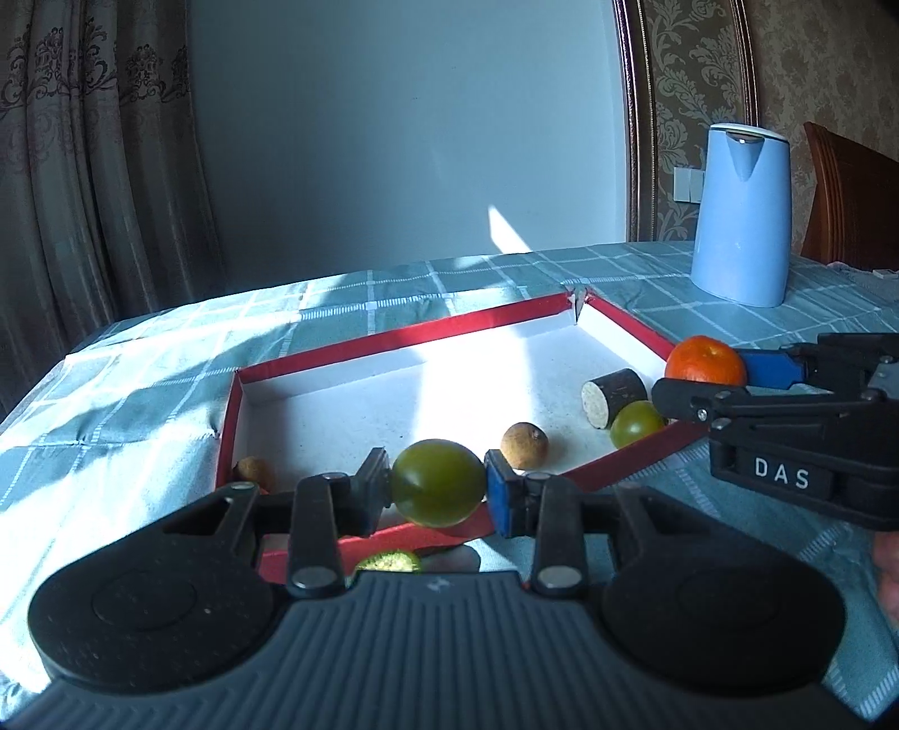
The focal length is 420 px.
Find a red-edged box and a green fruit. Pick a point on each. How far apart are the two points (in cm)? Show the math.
Red-edged box: pixel (460, 378), depth ≈ 33.4 cm
Green fruit: pixel (438, 482), depth ≈ 13.2 cm
Offset in the image plane ≈ 2.9 cm
Depth offset = 33.4 - 13.2 = 20.2 cm
Distance = sqrt(offset in the image plane^2 + depth offset^2) = sqrt(2.9^2 + 20.2^2) = 20.4 cm
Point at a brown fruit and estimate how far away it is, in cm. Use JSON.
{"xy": [526, 445], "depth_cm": 22.9}
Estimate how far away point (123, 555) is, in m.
0.053
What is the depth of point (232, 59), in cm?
92.3
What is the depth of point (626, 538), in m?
0.074
